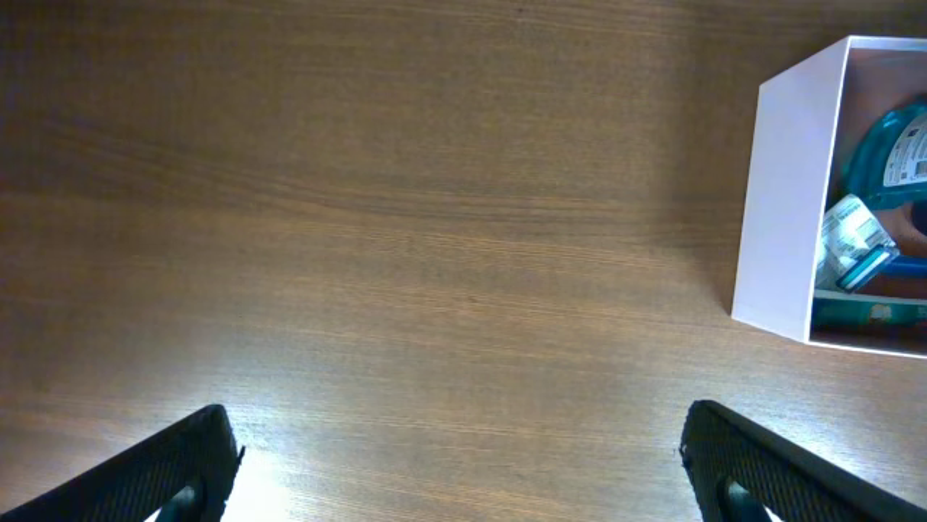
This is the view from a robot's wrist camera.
How far apart sideways are the gripper tips and the teal bottle at (887, 168), and in what direction, in inches? Number only. Count right as positive.
11.9
Forward distance along the gripper's pointing direction, fingertips to the teal bottle at (887, 168), in inches? Number only.
10.2
